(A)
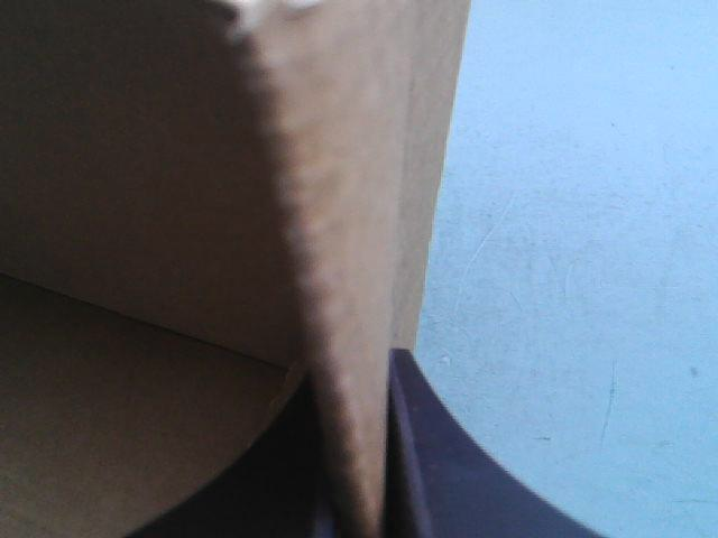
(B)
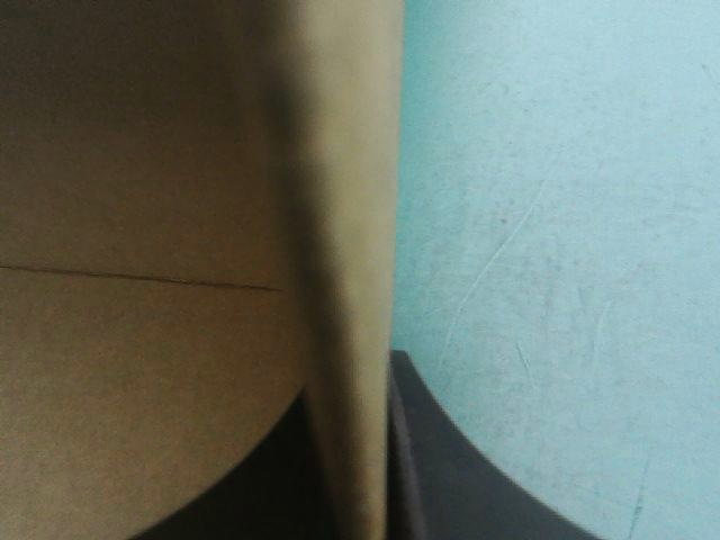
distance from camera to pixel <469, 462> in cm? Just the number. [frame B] 7.8
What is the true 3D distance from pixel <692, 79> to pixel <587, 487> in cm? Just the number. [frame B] 17.8
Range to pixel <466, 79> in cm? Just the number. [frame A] 38.8
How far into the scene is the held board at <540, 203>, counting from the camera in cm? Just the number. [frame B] 22.4
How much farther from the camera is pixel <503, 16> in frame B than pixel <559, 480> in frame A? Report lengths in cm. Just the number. 7.0
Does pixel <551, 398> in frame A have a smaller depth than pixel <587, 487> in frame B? Nope.
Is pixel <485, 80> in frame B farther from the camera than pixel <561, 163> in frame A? Nope.
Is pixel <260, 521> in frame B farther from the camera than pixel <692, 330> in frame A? Nope.
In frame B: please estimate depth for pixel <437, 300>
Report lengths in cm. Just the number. 21.1
